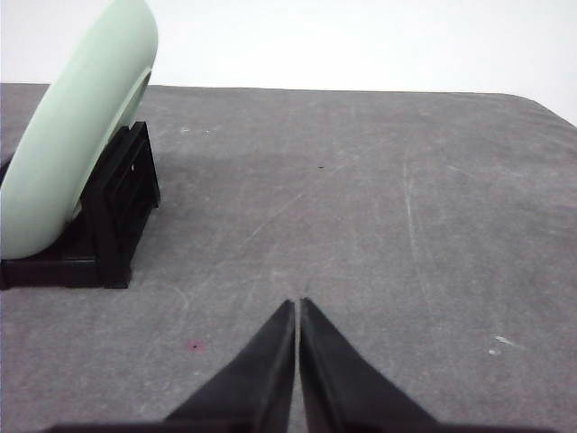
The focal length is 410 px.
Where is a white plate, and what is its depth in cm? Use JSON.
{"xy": [93, 99], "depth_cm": 21.0}
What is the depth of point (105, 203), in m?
0.254
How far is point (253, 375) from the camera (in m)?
0.079
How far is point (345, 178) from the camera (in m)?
0.436
